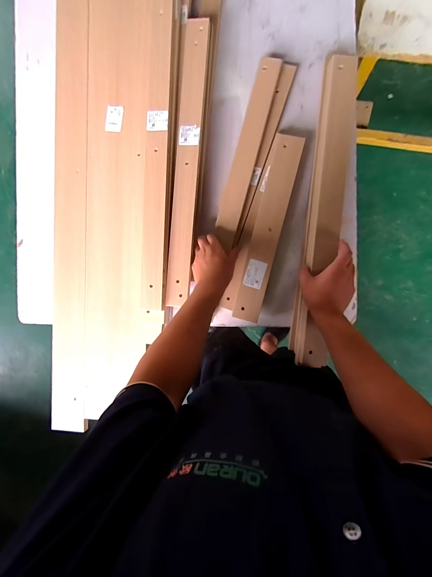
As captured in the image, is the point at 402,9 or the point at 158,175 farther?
the point at 402,9

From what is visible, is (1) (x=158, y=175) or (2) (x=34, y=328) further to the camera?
(2) (x=34, y=328)

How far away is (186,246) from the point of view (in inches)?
21.18

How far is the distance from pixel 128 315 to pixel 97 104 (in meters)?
0.519

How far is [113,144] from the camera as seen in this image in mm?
608

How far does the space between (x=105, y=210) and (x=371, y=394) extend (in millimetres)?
651

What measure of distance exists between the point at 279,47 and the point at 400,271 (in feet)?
3.335

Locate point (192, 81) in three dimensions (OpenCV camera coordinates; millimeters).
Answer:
(-51, -440, 534)

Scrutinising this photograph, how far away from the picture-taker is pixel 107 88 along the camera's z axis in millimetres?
606

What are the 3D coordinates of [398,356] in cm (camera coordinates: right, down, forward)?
(84.4, 31.3, 115.8)

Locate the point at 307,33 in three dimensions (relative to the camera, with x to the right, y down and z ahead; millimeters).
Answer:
(206, -572, 563)

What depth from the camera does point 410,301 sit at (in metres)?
1.131

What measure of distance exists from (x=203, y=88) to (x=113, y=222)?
35.5 centimetres

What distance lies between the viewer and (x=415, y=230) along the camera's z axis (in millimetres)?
1126

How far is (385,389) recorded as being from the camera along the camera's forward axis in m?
0.351

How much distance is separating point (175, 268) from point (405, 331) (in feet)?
3.752

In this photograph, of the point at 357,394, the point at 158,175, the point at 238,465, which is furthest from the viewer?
the point at 158,175

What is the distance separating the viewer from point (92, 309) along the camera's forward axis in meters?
0.620

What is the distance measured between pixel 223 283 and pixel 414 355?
1130 mm

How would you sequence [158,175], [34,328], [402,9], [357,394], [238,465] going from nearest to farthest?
1. [238,465]
2. [357,394]
3. [158,175]
4. [402,9]
5. [34,328]

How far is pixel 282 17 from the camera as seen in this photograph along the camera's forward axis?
0.572 m

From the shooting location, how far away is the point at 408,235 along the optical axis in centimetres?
114.2

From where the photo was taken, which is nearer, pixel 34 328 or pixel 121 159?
pixel 121 159
